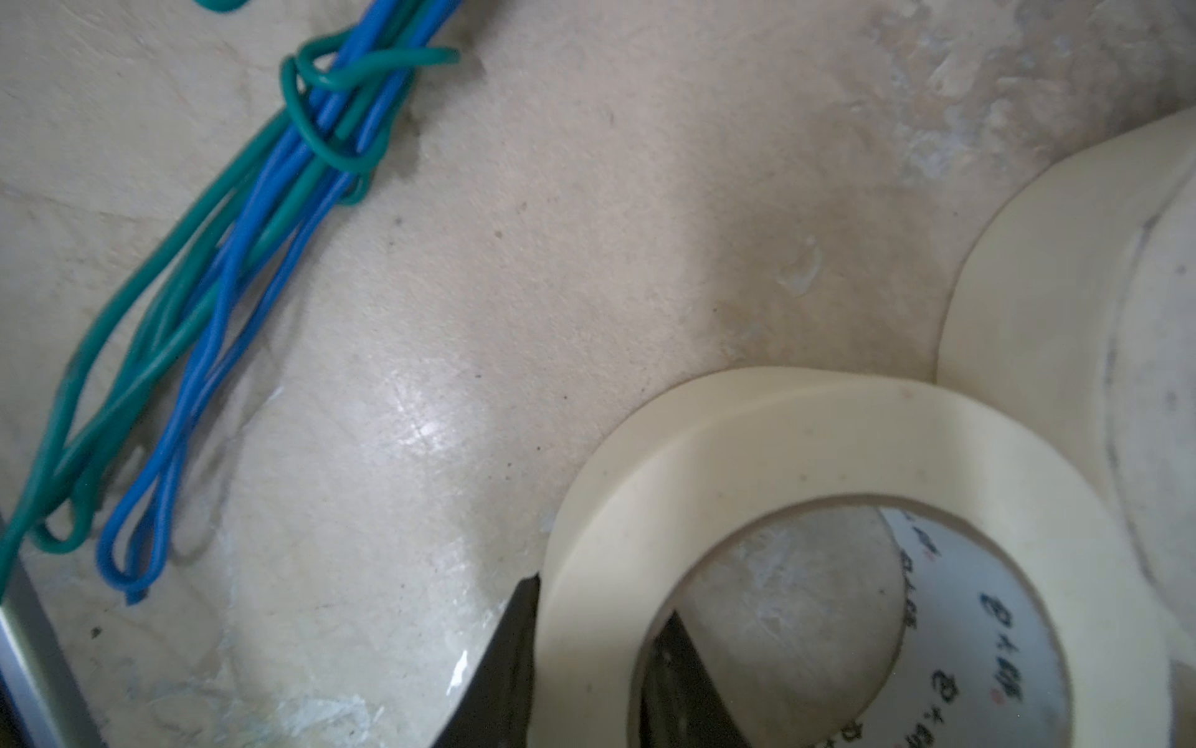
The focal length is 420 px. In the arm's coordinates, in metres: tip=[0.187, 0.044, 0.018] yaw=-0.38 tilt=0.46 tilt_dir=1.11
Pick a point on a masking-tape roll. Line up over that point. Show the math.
Masking-tape roll: pixel (1031, 661)
Where the gripper would land: (594, 604)
Error right in the image ~ 0.080 m
Error up in the image ~ -0.001 m
Image right, in the arm's axes = (cos(yaw), sin(yaw)) = (cos(-0.38), sin(-0.38)) = (0.929, -0.371)
Image up, in the arm's axes = (-sin(yaw), cos(yaw)) = (0.371, 0.929)
Move = error right * image right + error up * image up = 0.080 * (0.929, -0.371) + (-0.001) * (0.371, 0.929) = (0.074, -0.031) m
Goal = tip + move = (0.187, 0.044) + (0.074, -0.031) = (0.261, 0.013) m
Length of the move = sqrt(0.074**2 + (-0.031)**2) = 0.080 m
Lined up before moving (within 0.02 m)? 0.080 >= 0.02, so no
